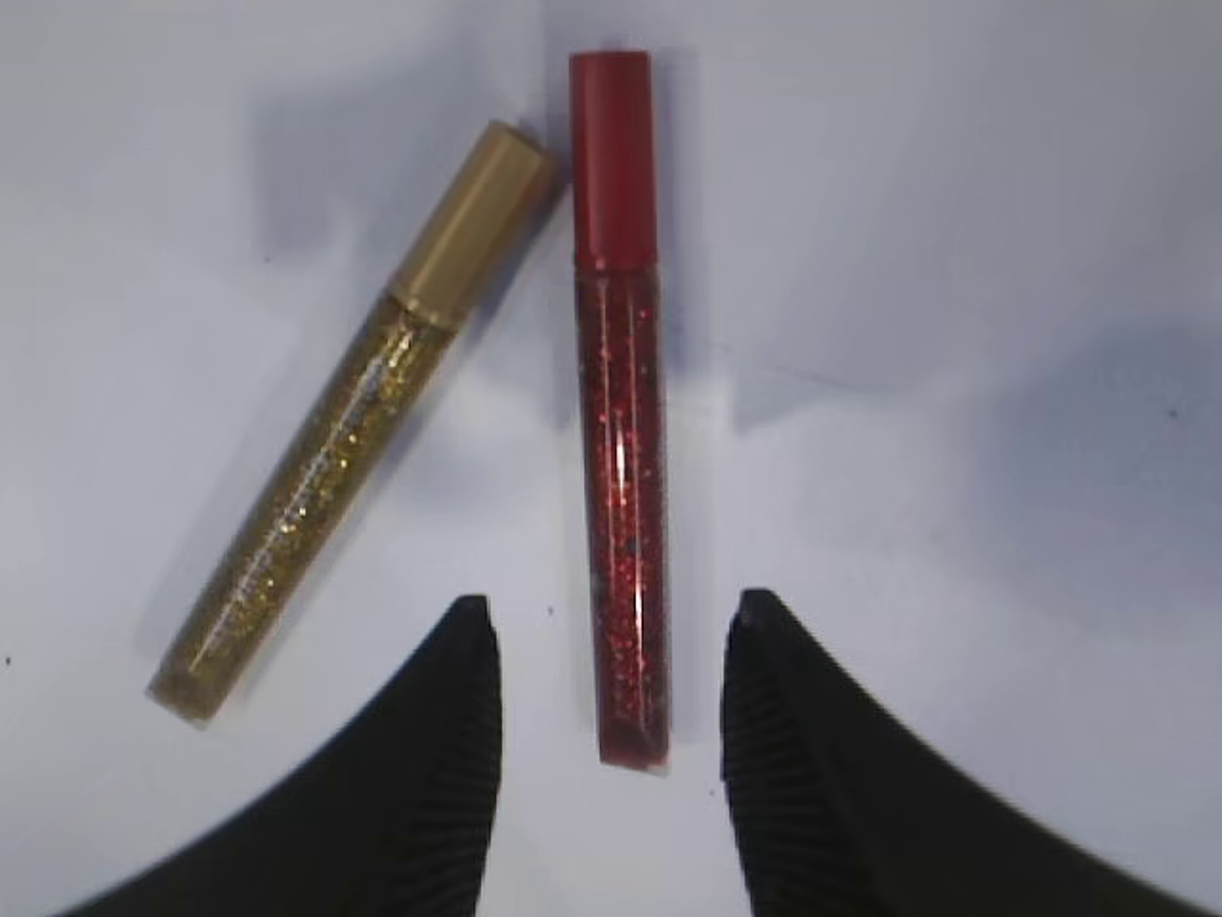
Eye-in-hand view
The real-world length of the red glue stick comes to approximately 0.13 meters.
